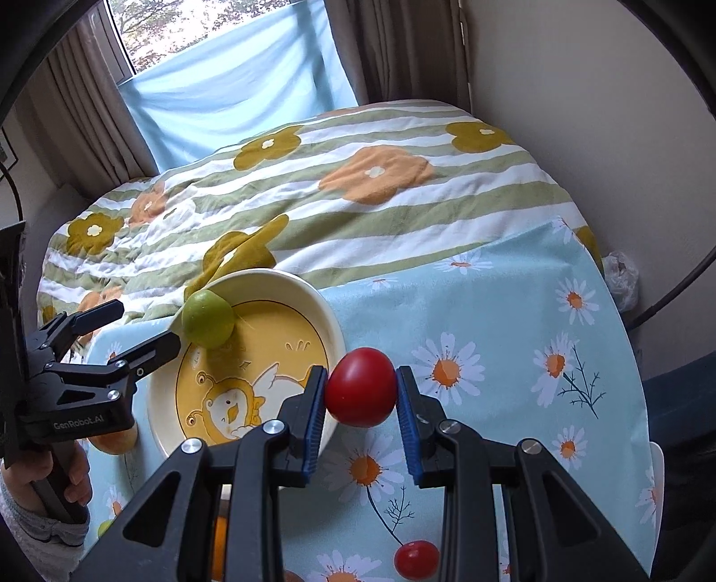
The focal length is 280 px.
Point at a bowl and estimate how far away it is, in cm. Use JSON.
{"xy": [210, 395], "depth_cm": 21.7}
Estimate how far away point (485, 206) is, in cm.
50.7
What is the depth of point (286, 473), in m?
0.061
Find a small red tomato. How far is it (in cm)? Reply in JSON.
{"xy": [361, 388], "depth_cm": 10.1}
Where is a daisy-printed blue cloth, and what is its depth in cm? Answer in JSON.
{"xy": [510, 330], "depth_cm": 20.8}
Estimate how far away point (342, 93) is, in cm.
107.1
